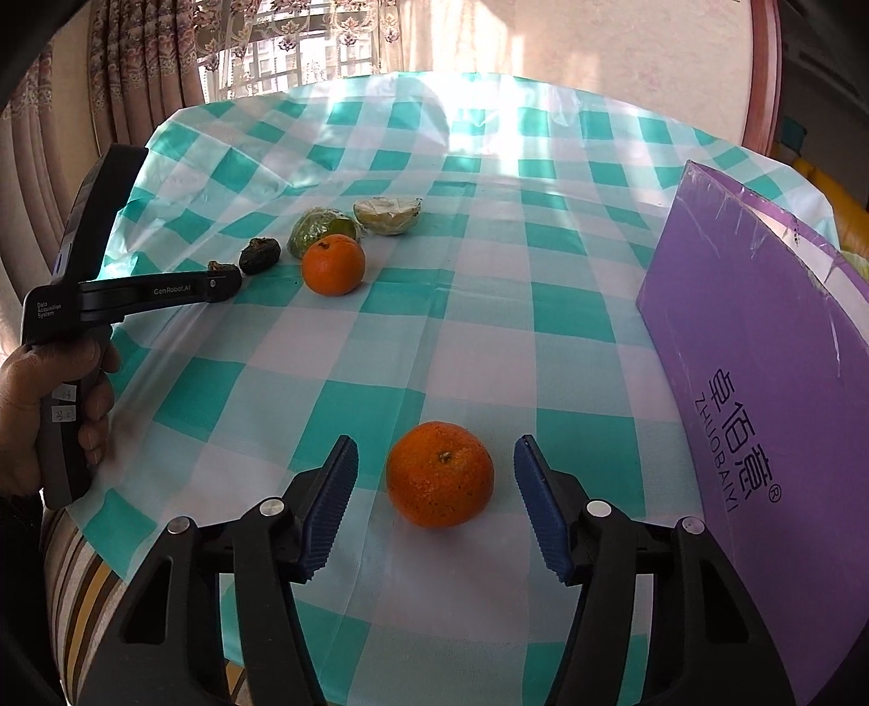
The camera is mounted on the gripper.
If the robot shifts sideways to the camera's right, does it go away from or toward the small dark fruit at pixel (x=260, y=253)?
away from
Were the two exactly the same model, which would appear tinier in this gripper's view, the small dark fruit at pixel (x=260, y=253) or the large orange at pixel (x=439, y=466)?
the small dark fruit
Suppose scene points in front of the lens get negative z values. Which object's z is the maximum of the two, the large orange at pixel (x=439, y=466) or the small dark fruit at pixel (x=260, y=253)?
the large orange
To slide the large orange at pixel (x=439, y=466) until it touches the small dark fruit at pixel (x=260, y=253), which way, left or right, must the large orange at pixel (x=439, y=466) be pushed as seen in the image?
left
